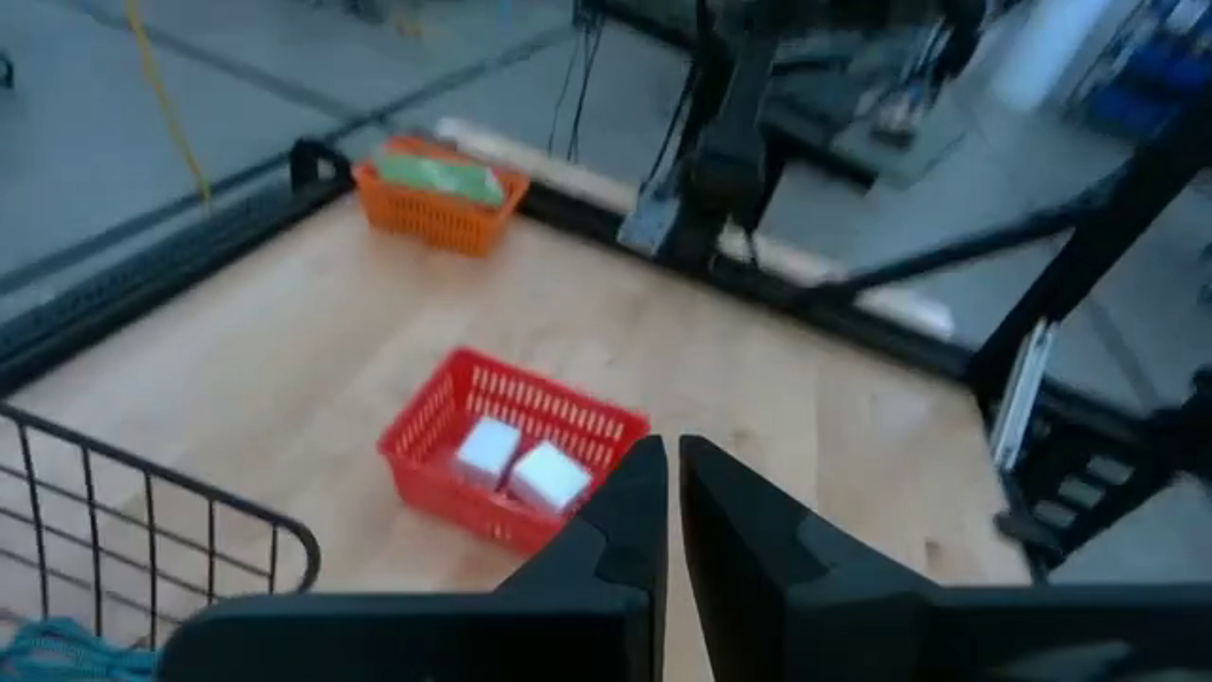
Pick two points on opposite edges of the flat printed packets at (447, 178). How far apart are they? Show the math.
Physical span ~ 12.6 cm
Edge pixels: (372, 163), (500, 189)
Apparent span = sqrt((500 - 372)**2 + (189 - 163)**2) = 131 px
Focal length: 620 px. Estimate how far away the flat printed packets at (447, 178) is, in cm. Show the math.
Distance from the camera = focal length * physical span / apparent span = 620 * 12.6 / 131 = 59.6 cm
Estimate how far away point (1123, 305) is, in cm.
313.9
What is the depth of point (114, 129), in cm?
213.7
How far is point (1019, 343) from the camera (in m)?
0.648
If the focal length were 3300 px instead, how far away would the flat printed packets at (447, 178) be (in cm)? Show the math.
Distance from the camera = focal length * physical span / apparent span = 3300 * 12.6 / 131 = 317.4 cm
